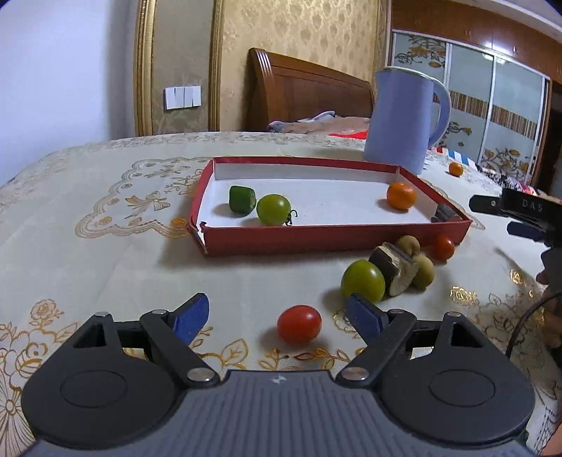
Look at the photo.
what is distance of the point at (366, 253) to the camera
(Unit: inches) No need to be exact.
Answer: 10 inches
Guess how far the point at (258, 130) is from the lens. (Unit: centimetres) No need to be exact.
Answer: 128 centimetres
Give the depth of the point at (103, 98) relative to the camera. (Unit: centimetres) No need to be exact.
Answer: 72 centimetres
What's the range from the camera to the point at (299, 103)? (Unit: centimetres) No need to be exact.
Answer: 144 centimetres
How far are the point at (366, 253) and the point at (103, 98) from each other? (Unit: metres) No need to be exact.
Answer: 1.01 metres
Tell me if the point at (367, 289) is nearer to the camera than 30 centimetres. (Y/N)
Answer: Y
